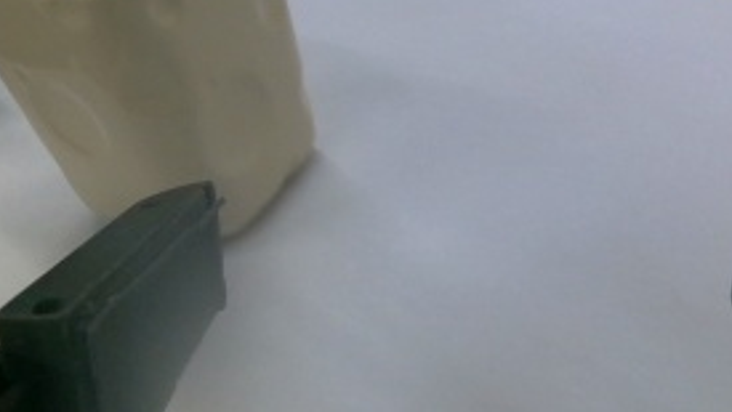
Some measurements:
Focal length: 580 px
Q: What's the distance from my viewpoint to the spot at pixel (331, 227)? Give it in cm.
A: 23.1 centimeters
Q: What's the distance from my viewpoint to the spot at pixel (129, 312)? Give it in cm.
A: 7.1 centimeters
Q: What's the distance from my viewpoint to the spot at pixel (334, 296)? Give it in cm.
A: 20.5 centimeters
Q: What's the distance from my viewpoint to the cup @ (147, 54)? Give it in cm.
A: 16.9 centimeters
Q: What's the distance from my viewpoint to the spot at pixel (126, 14)? Give it in cm.
A: 16.1 centimeters
Q: What's the distance from my viewpoint to the spot at pixel (97, 320)? Give it in cm.
A: 6.5 centimeters
Q: Now find how far the spot at pixel (126, 14) is from the cup @ (147, 54). Give it in cm.
A: 1.3 centimeters
